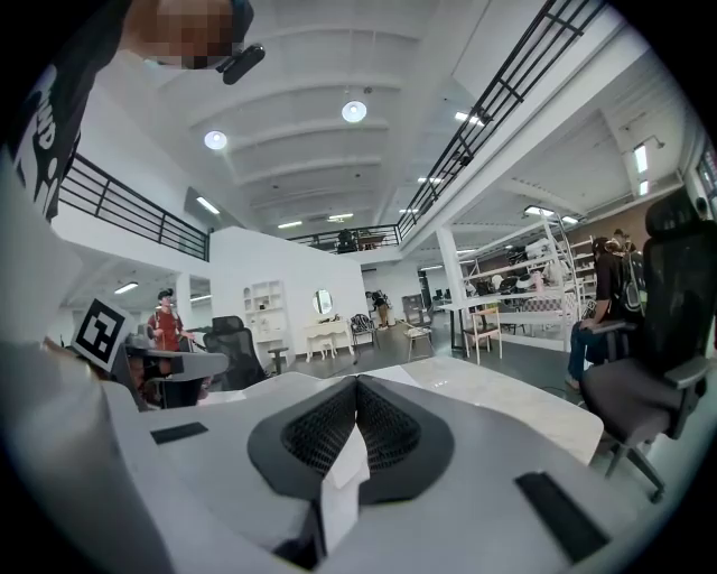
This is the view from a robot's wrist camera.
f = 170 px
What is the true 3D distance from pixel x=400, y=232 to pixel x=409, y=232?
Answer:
Roughly 4.1 feet.
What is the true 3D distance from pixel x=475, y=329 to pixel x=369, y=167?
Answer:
Roughly 20.2 feet.
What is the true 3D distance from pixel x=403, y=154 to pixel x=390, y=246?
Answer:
Roughly 9.4 feet.
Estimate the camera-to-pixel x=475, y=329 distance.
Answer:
Roughly 5.8 feet.
